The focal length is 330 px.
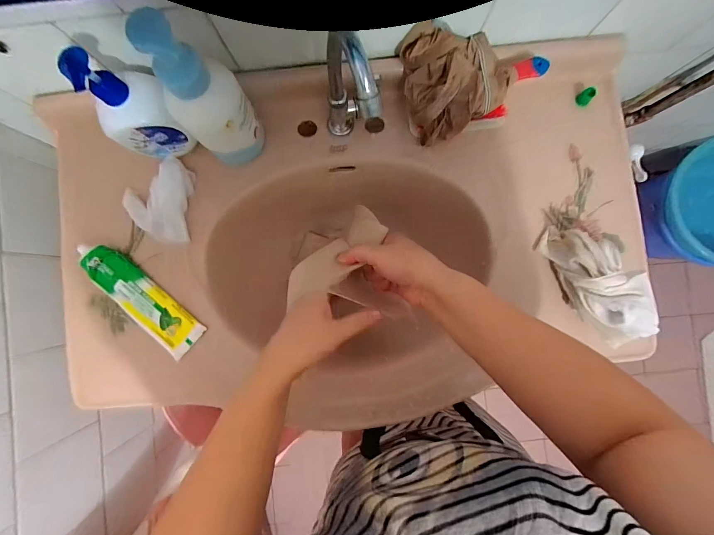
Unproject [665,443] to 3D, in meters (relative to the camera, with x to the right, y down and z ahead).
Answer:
(0.210, 0.120, 0.223)

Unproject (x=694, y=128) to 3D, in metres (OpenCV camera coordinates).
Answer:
(0.758, -0.313, 0.734)

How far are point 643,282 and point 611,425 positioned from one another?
0.200m

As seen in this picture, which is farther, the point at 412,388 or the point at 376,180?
the point at 376,180

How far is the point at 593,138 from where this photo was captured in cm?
44.8

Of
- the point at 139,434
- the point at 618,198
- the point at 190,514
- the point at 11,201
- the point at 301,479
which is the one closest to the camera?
the point at 190,514

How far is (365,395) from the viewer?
443 mm

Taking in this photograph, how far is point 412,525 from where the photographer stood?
0.223 meters

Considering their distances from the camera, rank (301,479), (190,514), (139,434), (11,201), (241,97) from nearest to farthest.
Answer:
(190,514), (241,97), (11,201), (139,434), (301,479)

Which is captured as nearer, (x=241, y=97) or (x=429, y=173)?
(x=241, y=97)

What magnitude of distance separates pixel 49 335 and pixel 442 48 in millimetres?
706

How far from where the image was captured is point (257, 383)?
0.298 meters

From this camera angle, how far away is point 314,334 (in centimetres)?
31.8

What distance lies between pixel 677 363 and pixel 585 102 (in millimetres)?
1160

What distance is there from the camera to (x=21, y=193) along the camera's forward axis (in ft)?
1.640

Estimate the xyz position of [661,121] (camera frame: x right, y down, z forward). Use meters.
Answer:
(0.722, -0.346, 0.776)

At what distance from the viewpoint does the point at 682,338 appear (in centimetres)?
109.5

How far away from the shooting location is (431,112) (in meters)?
0.409

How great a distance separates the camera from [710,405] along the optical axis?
1.103 meters

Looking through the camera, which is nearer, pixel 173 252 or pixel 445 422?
pixel 173 252

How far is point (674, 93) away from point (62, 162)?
0.955m

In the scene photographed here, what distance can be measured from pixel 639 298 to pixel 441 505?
320mm

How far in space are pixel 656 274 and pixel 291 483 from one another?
4.907 ft
